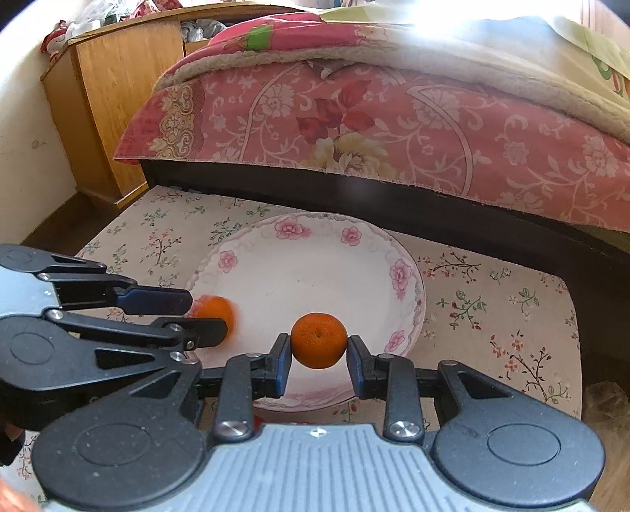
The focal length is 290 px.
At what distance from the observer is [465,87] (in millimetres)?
193

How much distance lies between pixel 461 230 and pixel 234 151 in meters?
0.27

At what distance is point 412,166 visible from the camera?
24.7 centimetres

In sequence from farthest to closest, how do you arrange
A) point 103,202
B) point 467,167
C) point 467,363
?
1. point 103,202
2. point 467,167
3. point 467,363

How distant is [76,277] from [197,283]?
111 mm

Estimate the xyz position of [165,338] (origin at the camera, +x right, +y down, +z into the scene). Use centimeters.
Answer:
(-6.9, 3.0, 12.0)

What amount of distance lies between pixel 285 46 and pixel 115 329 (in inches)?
11.42

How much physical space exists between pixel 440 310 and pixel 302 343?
0.454 ft

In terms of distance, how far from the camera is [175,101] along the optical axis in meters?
0.33

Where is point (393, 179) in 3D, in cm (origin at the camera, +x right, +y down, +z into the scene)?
(7.3, -8.9, 26.2)

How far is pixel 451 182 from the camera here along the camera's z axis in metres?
0.24

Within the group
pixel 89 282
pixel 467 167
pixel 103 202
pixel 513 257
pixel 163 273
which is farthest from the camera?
pixel 103 202

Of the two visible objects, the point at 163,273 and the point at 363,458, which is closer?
the point at 363,458

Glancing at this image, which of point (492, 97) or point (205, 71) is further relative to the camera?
point (205, 71)

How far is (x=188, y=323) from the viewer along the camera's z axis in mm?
148

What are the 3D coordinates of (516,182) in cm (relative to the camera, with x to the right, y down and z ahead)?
(17.2, -7.8, 20.3)

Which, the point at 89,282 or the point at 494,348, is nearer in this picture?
the point at 89,282

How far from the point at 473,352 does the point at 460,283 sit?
0.07m

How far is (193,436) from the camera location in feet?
0.17

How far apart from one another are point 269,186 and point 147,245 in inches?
6.56

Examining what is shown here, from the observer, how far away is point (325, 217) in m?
0.27

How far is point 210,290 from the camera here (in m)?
0.23

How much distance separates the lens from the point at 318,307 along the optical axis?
0.23 m
